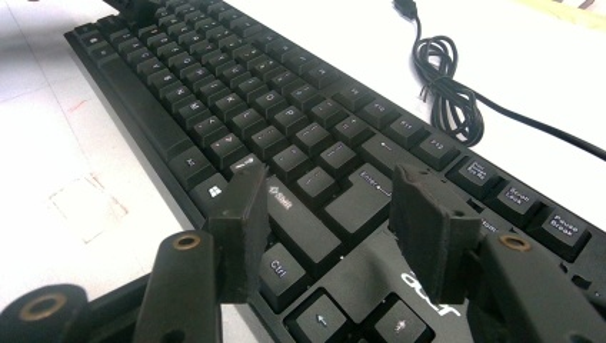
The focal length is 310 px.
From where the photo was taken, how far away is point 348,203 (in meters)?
0.135

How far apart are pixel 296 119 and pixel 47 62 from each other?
0.745 feet

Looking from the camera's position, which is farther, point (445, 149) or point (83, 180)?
point (83, 180)

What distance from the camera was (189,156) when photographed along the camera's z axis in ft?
0.516

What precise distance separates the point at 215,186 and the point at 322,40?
179 millimetres

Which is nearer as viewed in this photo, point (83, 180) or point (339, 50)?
point (83, 180)

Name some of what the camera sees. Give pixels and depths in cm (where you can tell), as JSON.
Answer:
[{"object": "cable", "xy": [448, 92]}, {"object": "keyboard", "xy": [236, 107], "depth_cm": 17.8}]

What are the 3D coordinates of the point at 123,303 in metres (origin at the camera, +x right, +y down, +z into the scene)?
(-0.035, 0.026, 0.061)

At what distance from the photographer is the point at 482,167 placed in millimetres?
144

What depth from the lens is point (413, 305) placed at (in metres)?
0.112

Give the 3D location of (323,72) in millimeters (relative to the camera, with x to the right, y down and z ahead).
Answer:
(13, -62, 195)

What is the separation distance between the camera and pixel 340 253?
0.412 feet

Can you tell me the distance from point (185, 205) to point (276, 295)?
0.203 feet

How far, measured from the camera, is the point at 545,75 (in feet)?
0.761

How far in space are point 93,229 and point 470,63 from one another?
27.6 centimetres

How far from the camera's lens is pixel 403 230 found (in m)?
0.091

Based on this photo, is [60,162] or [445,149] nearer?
[445,149]

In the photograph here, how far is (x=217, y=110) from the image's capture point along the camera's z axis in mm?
179
